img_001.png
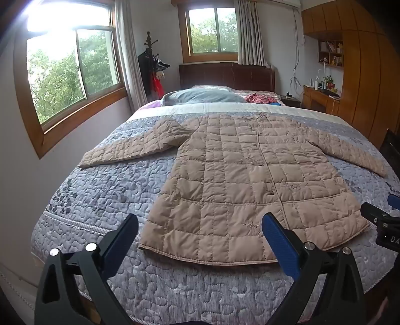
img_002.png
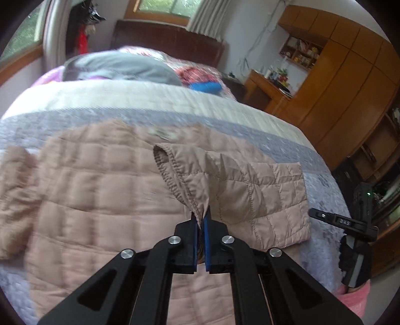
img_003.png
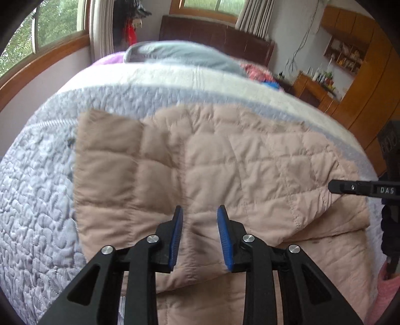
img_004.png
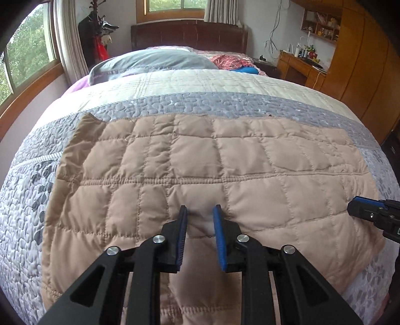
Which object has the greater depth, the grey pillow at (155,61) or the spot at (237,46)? the spot at (237,46)
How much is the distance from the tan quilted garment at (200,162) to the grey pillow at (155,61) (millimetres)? 688 millimeters
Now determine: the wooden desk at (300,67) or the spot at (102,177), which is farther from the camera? the wooden desk at (300,67)
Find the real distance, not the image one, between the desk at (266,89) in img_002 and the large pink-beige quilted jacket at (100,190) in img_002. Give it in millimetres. 2489 millimeters
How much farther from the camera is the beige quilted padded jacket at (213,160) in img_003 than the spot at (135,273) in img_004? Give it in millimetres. 119 millimeters
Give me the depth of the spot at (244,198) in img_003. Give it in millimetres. 148 millimeters
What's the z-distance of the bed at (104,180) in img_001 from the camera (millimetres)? 366 millimeters
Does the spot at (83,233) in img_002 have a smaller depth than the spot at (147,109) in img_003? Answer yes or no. yes
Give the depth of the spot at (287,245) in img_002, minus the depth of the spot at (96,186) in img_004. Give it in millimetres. 76 millimeters
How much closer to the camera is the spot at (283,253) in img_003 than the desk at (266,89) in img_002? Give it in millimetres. 1912 millimeters
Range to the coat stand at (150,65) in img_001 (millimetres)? 1771 millimeters
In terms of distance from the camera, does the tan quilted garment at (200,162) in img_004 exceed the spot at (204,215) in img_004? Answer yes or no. yes
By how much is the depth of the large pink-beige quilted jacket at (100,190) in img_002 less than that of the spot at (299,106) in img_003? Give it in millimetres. 252 millimeters
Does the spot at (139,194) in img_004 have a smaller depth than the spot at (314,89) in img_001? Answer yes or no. yes
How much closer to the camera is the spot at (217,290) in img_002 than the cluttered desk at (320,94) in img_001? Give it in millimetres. 1559 millimeters
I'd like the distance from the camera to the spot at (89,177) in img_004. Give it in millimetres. 129 millimeters
